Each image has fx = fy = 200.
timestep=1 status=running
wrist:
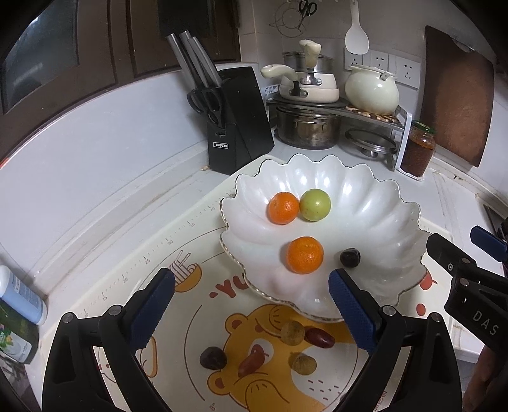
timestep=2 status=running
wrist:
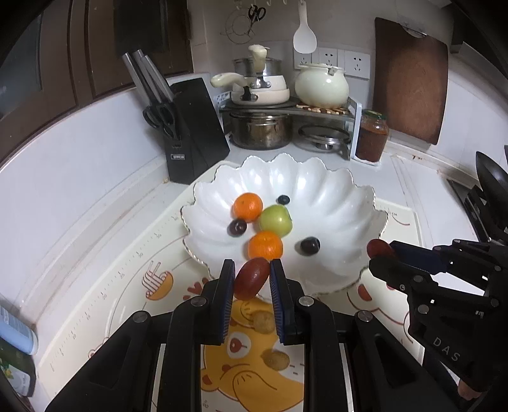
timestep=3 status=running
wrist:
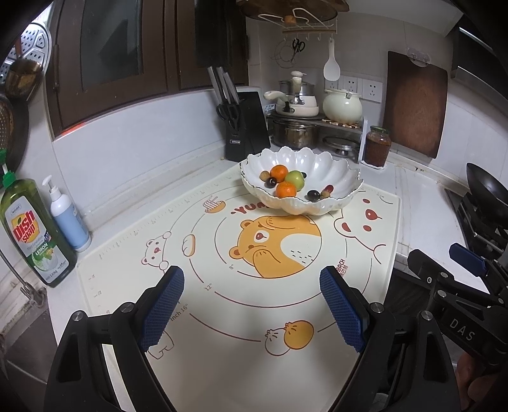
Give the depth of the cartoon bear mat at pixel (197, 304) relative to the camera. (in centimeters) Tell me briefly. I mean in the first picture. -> About 21.9 cm.
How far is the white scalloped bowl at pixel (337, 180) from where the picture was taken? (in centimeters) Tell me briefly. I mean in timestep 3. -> About 47.0 cm.
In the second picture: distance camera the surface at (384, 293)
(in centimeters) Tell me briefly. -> The surface at (384, 293) sits about 20.8 cm away.
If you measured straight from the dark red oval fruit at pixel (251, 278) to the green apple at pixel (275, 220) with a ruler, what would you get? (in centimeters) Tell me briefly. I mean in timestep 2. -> Approximately 15.7 cm.
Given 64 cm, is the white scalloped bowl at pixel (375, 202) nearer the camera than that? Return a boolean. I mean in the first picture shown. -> True
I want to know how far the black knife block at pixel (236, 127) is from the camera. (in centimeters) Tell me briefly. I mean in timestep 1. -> It's 35.8 cm away.
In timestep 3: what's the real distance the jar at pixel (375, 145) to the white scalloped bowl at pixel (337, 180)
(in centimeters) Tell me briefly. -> The distance is about 28.8 cm.
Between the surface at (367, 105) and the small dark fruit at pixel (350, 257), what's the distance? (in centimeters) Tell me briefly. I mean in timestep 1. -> About 41.4 cm, straight-line.
